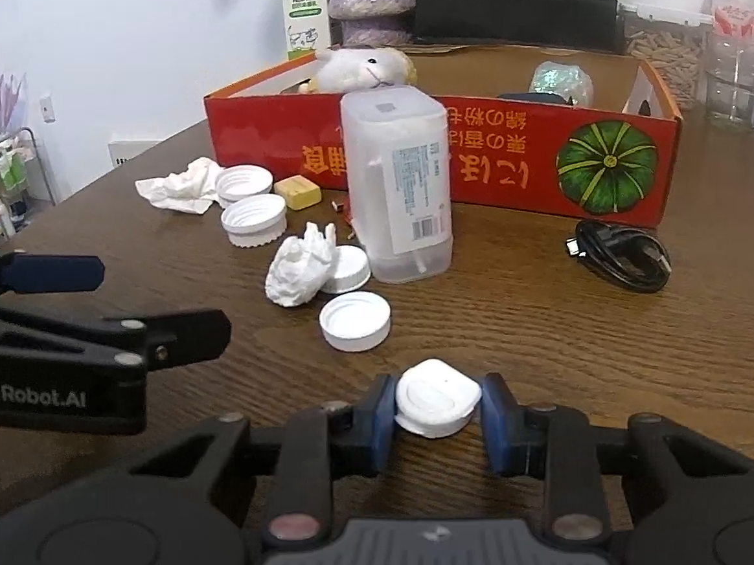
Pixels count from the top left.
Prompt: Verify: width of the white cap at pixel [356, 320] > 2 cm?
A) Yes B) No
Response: A)

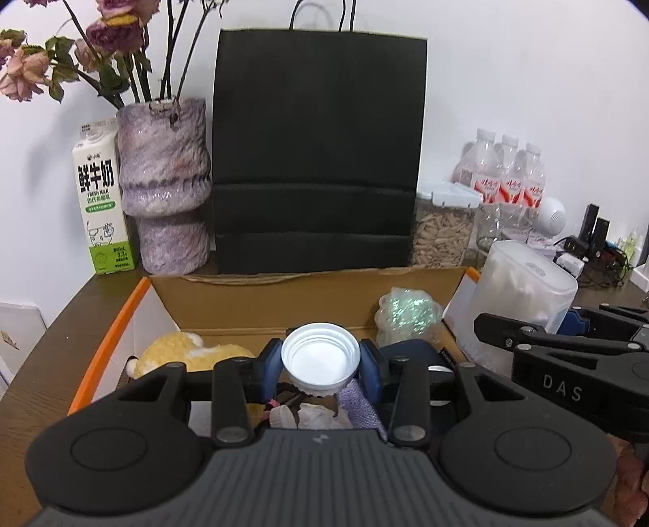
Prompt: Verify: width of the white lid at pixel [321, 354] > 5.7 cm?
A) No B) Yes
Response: A)

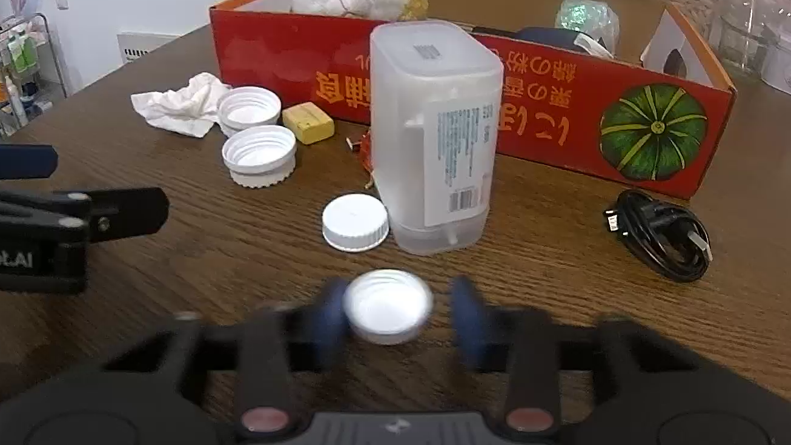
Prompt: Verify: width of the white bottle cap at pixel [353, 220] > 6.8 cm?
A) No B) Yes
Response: A)

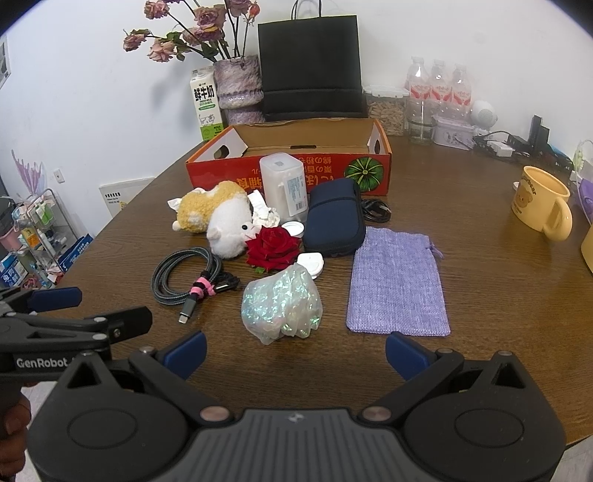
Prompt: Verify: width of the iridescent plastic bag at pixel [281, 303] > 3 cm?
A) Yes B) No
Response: A)

